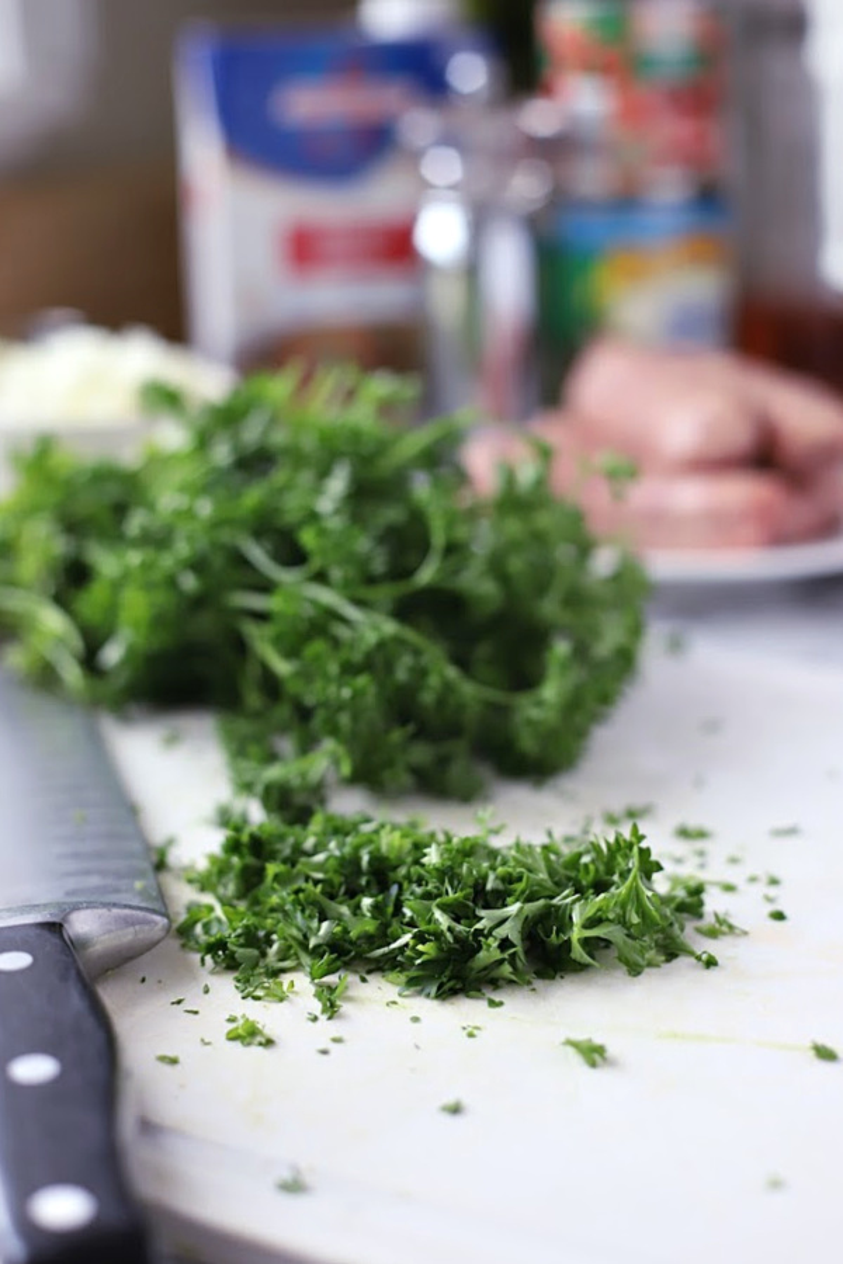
| the chopped parsley at column 433, row 907 real-world length | 0.120 m |
